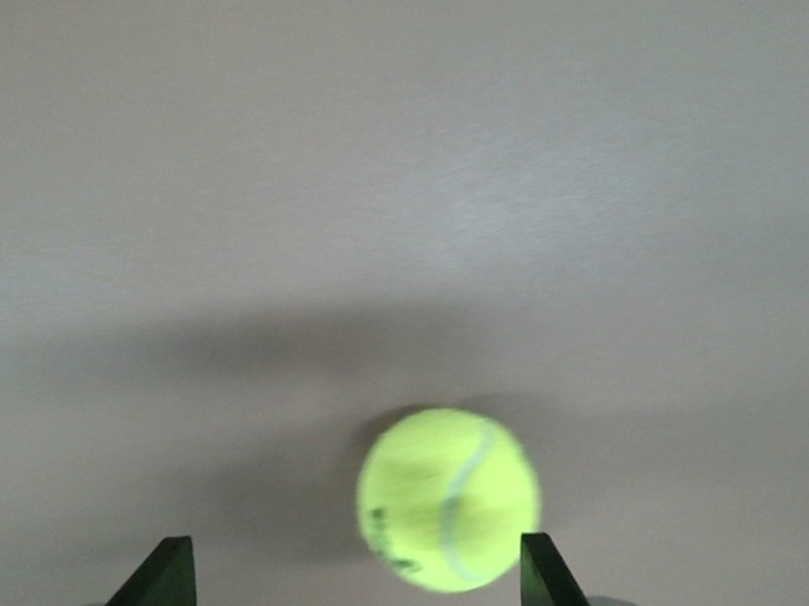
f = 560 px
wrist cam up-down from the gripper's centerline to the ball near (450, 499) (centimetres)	0.4 up
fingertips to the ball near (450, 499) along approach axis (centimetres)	2.6
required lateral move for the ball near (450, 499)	right
